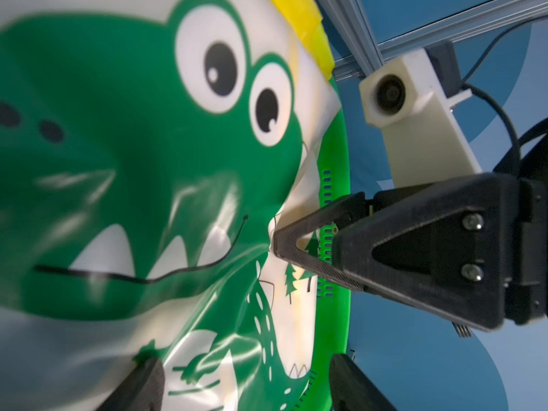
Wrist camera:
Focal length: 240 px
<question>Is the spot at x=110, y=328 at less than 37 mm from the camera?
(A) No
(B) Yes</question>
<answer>(A) No</answer>
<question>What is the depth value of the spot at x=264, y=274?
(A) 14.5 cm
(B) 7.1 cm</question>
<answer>(A) 14.5 cm</answer>
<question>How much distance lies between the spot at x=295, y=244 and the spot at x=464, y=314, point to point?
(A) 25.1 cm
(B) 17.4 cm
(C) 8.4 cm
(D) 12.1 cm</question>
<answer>(C) 8.4 cm</answer>
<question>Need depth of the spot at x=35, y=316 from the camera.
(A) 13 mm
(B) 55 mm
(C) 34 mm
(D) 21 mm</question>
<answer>(B) 55 mm</answer>
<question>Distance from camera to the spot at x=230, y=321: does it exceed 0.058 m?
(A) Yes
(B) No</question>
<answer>(A) Yes</answer>
